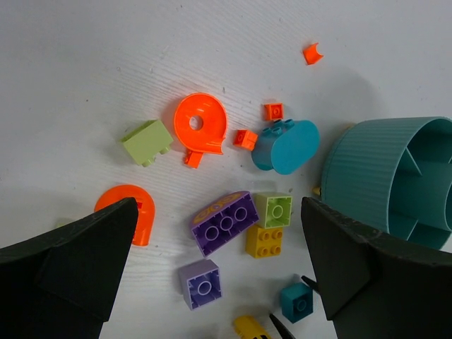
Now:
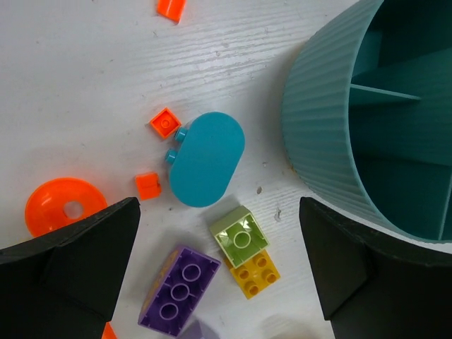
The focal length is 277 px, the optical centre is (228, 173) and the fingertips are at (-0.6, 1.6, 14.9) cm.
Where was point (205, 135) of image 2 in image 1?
[303, 133]
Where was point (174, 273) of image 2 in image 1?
[232, 207]
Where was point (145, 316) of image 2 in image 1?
[197, 226]
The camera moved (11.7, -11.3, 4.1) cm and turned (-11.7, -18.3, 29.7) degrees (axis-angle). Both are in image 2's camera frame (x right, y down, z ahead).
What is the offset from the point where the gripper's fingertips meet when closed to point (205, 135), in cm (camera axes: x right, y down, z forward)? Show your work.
In image 1: (303, 133)
Lens distortion: small
Without the rotation = (303, 133) rotated by (11.7, 18.3, -29.7) degrees = (361, -1)
Parallax in x = 361 − 205 = 156 px
Pixels from centre = 361 − 228 = 133 px
Depth = (focal length × move right − pixels from centre × move ahead) ÷ parallax = (277 × 11.7 − 133 × 4.1) ÷ 156 = (3240.9 − 545.3) ÷ 156 = 2695.6 ÷ 156 = 17.3 cm
Right of the camera = (x − centre x) × depth ÷ focal length = (205 − 228) × 17.3 ÷ 277 = -1.4 cm
Down from the camera = (y − centre y) × depth ÷ focal length = (135 − 173) × 17.3 ÷ 277 = -2.4 cm
From the fingertips = (right, down, depth) − fingertips = (-1.4, -2.4, 17.3) − (-0.6, 1.6, 14.9) = (-0.8, -4.0, 2.4) cm
Between the fingers? no
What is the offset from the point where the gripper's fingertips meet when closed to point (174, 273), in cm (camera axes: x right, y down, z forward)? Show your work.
In image 1: (232, 207)
Lens distortion: small
Without the rotation = (232, 207) rotated by (11.7, 18.3, -29.7) degrees = (323, 122)
Parallax in y = 122 − 273 = -151 px
Pixels from centre = 122 − 173 = -51 px
Depth = (focal length × move down − pixels from centre × move ahead) ÷ parallax = (277 × (-11.3) − (-51) × 4.1) ÷ (-151) = (-3130.1 − (-209.1)) ÷ (-151) = -2921 ÷ (-151) = 19.3 cm
Right of the camera = (x − centre x) × depth ÷ focal length = (174 − 228) × 19.3 ÷ 277 = -3.8 cm
Down from the camera = (y − centre y) × depth ÷ focal length = (273 − 173) × 19.3 ÷ 277 = 7.0 cm
From the fingertips = (right, down, depth) − fingertips = (-3.8, 7.0, 19.3) − (-0.6, 1.6, 14.9) = (-3.2, 5.4, 4.4) cm
Between the fingers? no
